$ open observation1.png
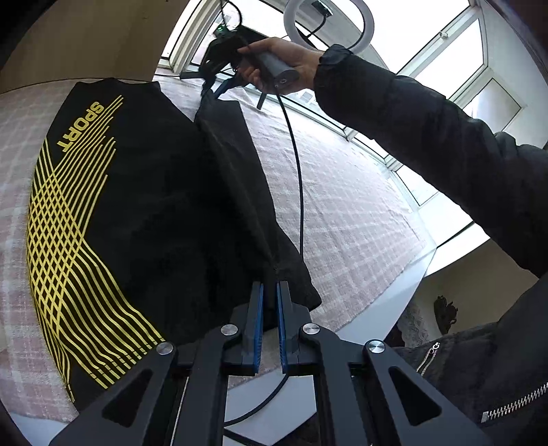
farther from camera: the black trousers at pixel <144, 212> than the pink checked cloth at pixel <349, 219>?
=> no
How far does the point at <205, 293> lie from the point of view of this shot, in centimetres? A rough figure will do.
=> ~17 cm
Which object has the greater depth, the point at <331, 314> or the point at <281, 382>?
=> the point at <331, 314>
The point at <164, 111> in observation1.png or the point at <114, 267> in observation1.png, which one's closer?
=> the point at <114, 267> in observation1.png
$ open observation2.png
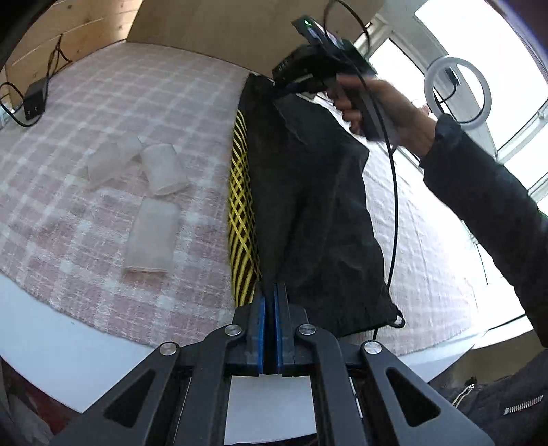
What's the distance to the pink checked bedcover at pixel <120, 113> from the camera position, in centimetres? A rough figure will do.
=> ~18 cm
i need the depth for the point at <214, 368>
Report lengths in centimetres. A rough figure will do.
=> ~5 cm
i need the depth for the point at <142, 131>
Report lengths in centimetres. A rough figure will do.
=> ~19 cm
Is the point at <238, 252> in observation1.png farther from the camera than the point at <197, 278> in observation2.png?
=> yes
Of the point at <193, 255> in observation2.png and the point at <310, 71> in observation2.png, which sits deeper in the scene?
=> the point at <310, 71> in observation2.png
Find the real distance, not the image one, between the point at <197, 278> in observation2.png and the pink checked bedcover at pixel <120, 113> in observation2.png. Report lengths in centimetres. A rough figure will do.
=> ~23 cm
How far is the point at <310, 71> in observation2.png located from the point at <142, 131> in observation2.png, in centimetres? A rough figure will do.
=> ~22 cm
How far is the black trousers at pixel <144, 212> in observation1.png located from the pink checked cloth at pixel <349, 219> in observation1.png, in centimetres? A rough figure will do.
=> ~38 cm
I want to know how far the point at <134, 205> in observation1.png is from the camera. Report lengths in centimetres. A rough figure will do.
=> ~17 cm
